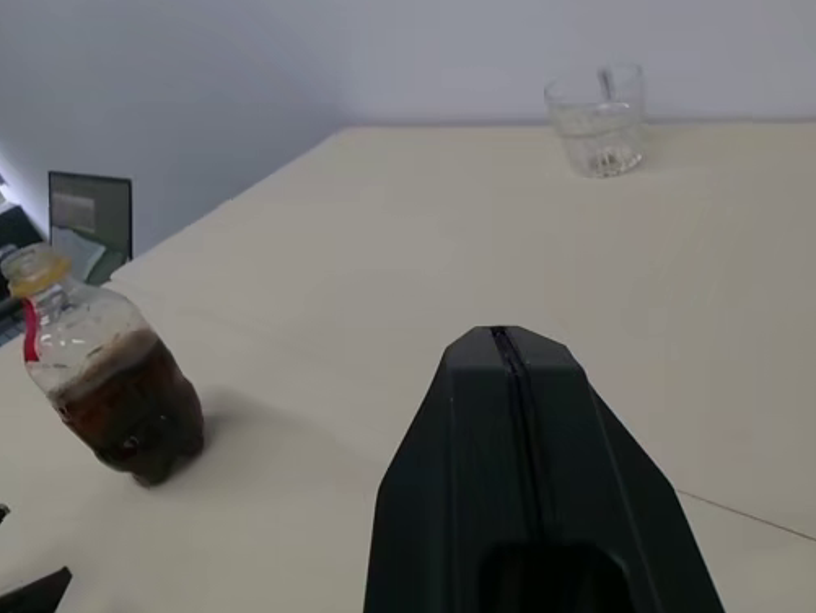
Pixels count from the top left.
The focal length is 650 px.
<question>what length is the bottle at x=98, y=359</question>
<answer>Approx. 15.0 cm</answer>
